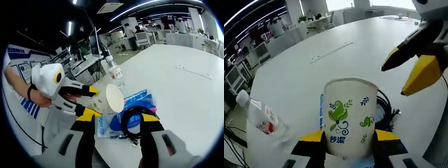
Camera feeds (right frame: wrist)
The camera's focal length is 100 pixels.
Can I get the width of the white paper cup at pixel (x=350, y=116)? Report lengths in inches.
Best guess: 2.2 inches.
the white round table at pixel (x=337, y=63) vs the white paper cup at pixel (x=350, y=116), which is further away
The white round table is further away.
